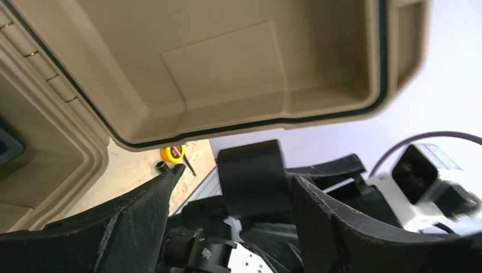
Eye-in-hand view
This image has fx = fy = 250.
**Question:** from the fingertips to the yellow tape measure, what's the x, y, z offset in inches? axes are x right, y down, z forward.
**Answer:** [-5.8, 0.3, 14.9]

